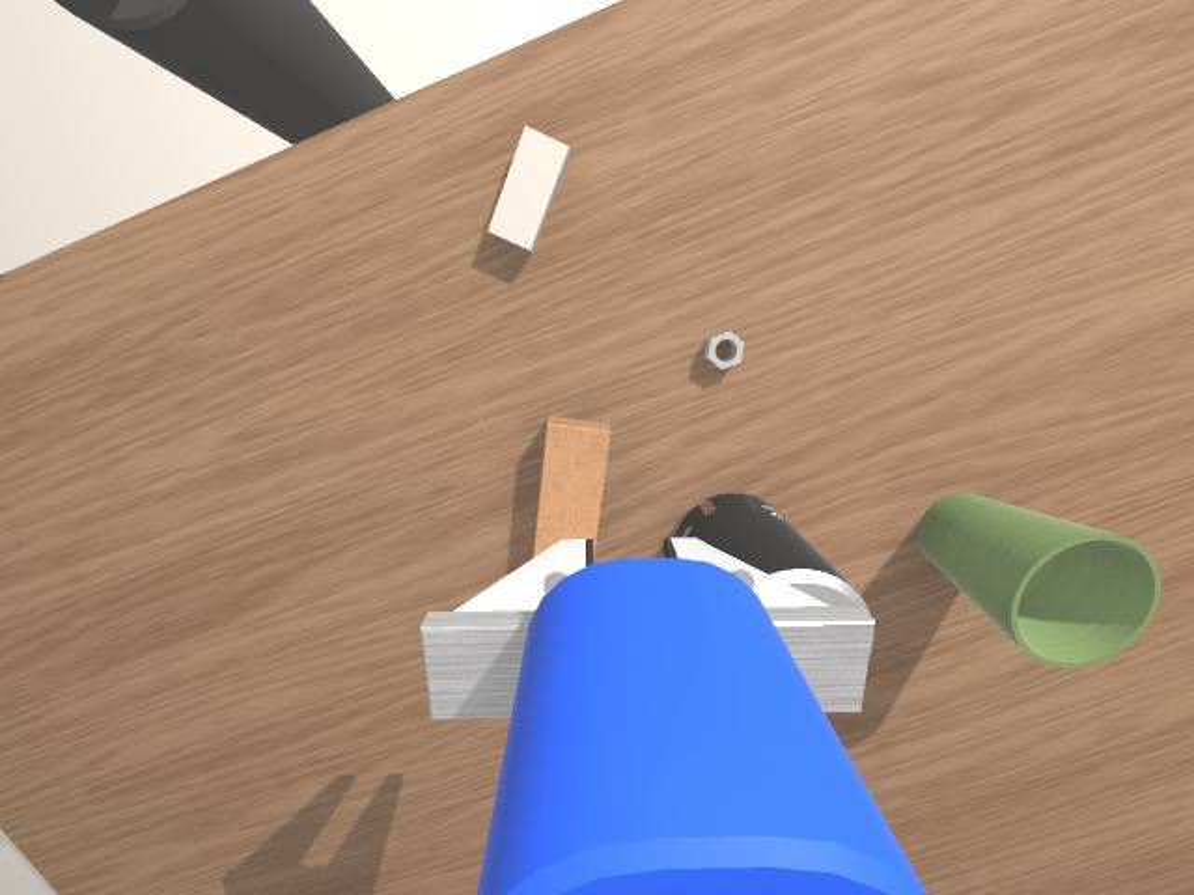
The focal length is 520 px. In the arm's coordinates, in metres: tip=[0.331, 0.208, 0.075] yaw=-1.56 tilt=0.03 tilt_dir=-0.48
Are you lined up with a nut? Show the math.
Nut: at (732, 357)
Where the gripper would land: (606, 437)
Error right in the picture ≈ 0.073 m
Error up in the picture ≈ 0.042 m
Picture right, in the arm's axes = (cos(yaw), sin(yaw)) = (cos(-1.56), sin(-1.56)) = (0.011, -1.000)
Picture up, in the arm's axes = (-sin(yaw), cos(yaw)) = (1.000, 0.011)
Move = error right * picture right + error up * picture up = 0.073 * (0.011, -1.000) + 0.042 * (1.000, 0.011) = (0.043, -0.073) m
New position = tip + move = (0.331, 0.208) + (0.043, -0.073) = (0.374, 0.135) m
Length of the move = sqrt(0.043^2 + (-0.073)^2) = 0.085 m
Lined up (within 0.02 m)? 0.085 >= 0.02, so no
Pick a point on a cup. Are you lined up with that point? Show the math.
Cup: at (1062, 597)
Where the gripper would land: (606, 437)
Error right in the picture ≈ 0.252 m
Error up in the picture ≈ -0.088 m
Picture right, in the arm's axes = (cos(yaw), sin(yaw)) = (cos(-1.56), sin(-1.56)) = (0.011, -1.000)
Picture up, in the arm's axes = (-sin(yaw), cos(yaw)) = (1.000, 0.011)
Move = error right * picture right + error up * picture up = 0.252 * (0.011, -1.000) + (-0.088) * (1.000, 0.011) = (-0.085, -0.253) m
New position = tip + move = (0.331, 0.208) + (-0.085, -0.253) = (0.246, -0.045) m
Length of the move = sqrt((-0.085)^2 + (-0.253)^2) = 0.267 m
Lined up (within 0.02 m)? 0.267 >= 0.02, so no
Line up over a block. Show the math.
Block: at (528, 189)
Where the gripper would land: (606, 437)
Error right in the picture ≈ -0.040 m
Error up in the picture ≈ 0.130 m
Picture right, in the arm's axes = (cos(yaw), sin(yaw)) = (cos(-1.56), sin(-1.56)) = (0.011, -1.000)
Picture up, in the arm's axes = (-sin(yaw), cos(yaw)) = (1.000, 0.011)
Move = error right * picture right + error up * picture up = -0.040 * (0.011, -1.000) + 0.130 * (1.000, 0.011) = (0.130, 0.041) m
New position = tip + move = (0.331, 0.208) + (0.130, 0.041) = (0.461, 0.249) m
Length of the move = sqrt(0.130^2 + 0.041^2) = 0.136 m
Lined up before the move (within 0.02 m)? 0.136 >= 0.02, so no
